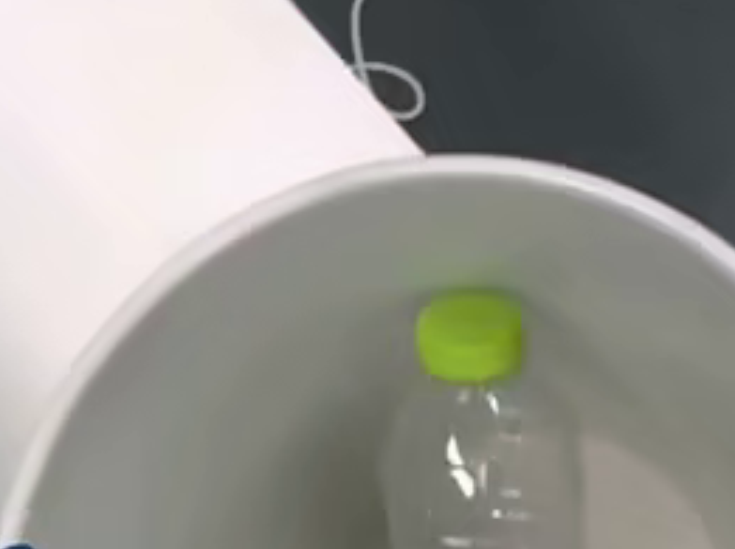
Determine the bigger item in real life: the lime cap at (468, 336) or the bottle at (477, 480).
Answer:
The bottle.
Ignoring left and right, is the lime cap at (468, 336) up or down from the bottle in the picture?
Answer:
Up.
